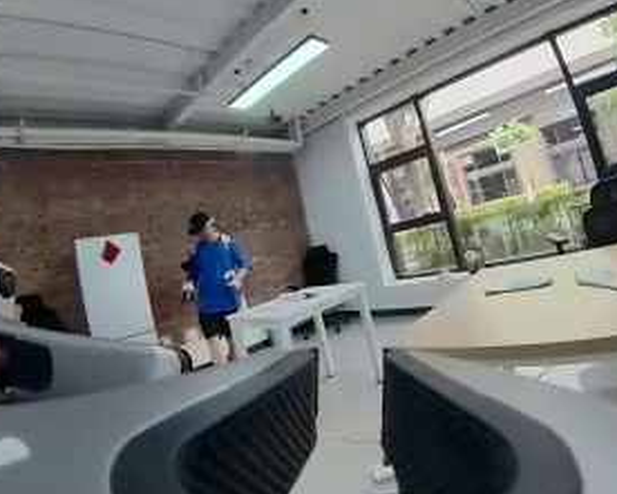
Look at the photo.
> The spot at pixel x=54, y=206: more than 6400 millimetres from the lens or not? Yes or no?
no
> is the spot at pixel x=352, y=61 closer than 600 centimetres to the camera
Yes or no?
yes
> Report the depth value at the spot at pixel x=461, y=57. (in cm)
~279.0 centimetres
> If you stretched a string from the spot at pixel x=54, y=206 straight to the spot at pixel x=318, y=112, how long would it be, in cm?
~321.6 centimetres
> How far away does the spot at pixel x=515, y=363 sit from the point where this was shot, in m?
~0.710 metres
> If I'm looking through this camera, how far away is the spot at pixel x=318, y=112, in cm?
~420.3 centimetres
